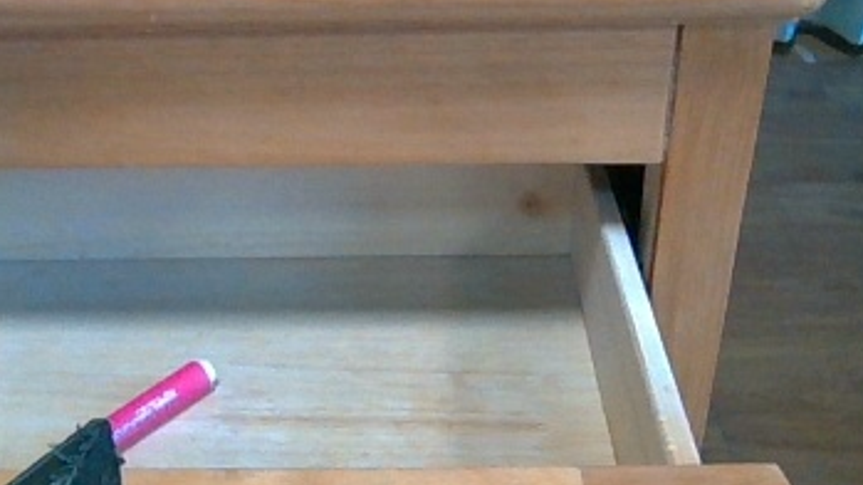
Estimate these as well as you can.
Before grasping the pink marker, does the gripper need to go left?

Yes.

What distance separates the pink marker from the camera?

449 millimetres.

